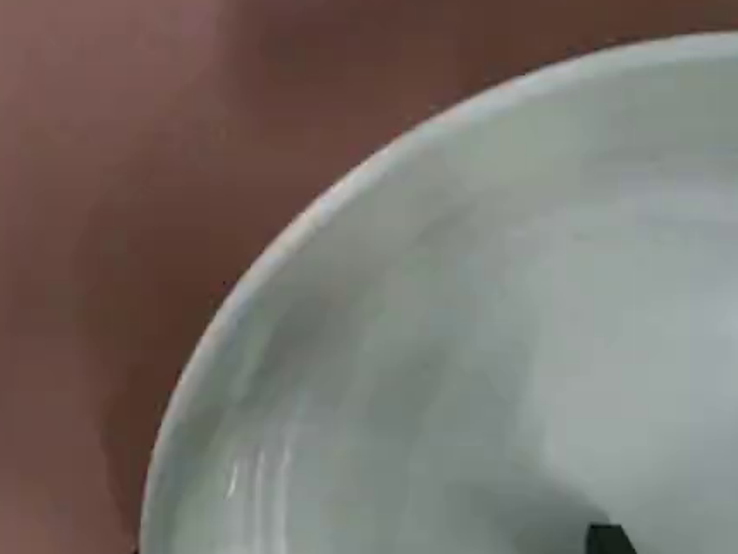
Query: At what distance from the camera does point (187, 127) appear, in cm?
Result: Close to 13.2 cm.
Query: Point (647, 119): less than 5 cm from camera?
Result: nope
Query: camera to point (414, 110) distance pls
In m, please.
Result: 0.128 m.
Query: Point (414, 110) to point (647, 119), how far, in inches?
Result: Around 1.7 in.
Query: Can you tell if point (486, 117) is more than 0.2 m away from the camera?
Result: nope
